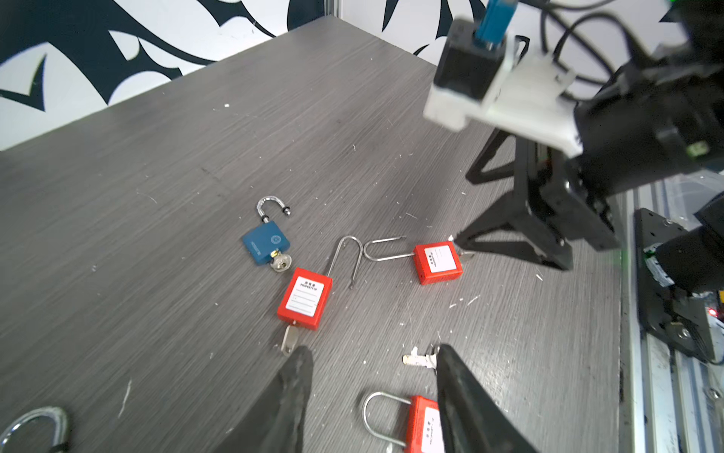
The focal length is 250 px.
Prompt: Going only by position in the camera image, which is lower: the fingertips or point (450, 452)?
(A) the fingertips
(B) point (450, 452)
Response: (B) point (450, 452)

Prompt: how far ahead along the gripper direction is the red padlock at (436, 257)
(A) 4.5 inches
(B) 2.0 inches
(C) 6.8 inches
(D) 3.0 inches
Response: (C) 6.8 inches

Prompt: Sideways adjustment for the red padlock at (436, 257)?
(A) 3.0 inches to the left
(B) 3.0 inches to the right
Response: (B) 3.0 inches to the right

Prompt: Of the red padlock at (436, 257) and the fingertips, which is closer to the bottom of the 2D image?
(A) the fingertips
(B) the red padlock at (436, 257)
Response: (A) the fingertips

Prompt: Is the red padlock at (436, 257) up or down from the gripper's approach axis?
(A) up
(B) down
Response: (B) down

